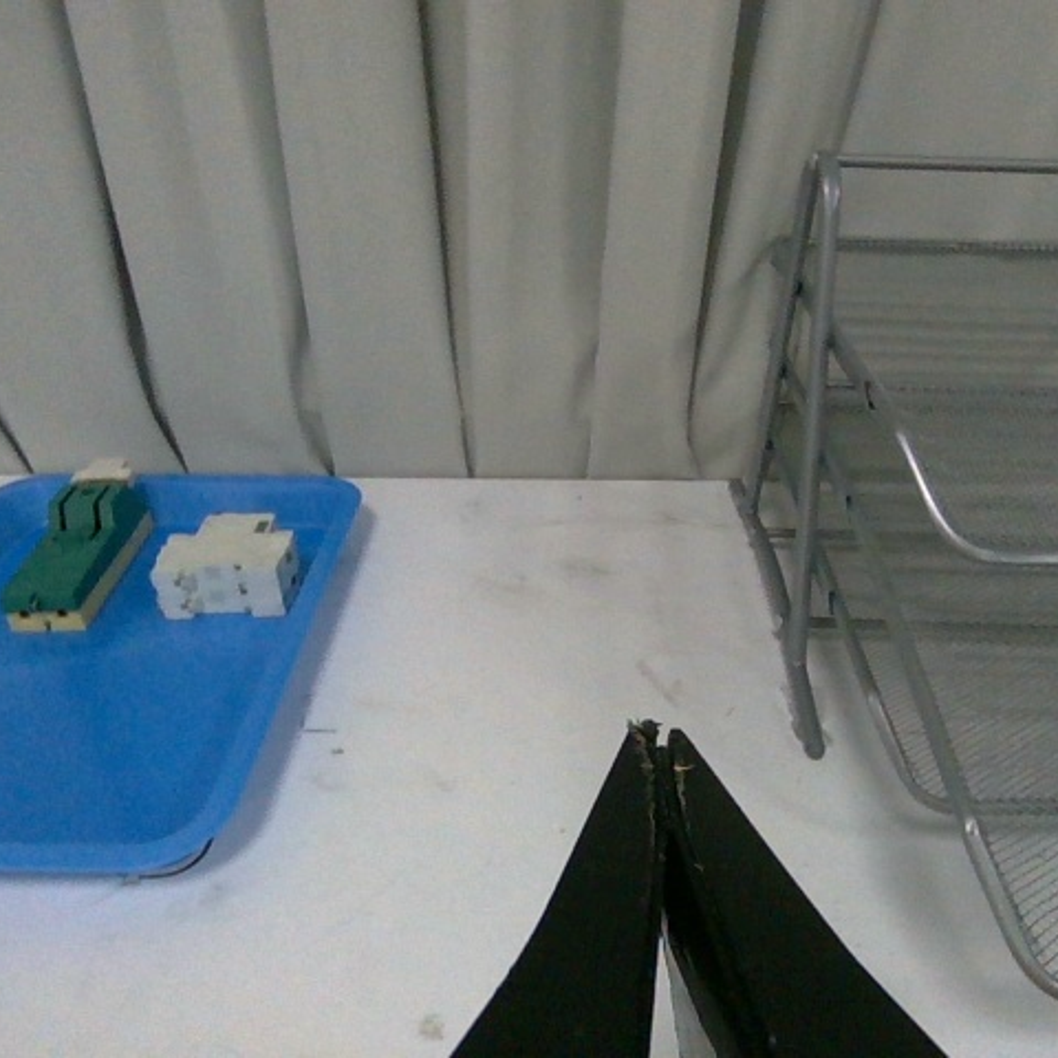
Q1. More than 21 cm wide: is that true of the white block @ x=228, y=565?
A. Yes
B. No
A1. B.

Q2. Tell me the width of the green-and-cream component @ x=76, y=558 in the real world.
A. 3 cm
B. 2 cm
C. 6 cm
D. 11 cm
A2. C.

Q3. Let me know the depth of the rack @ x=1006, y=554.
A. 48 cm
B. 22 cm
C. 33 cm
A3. C.

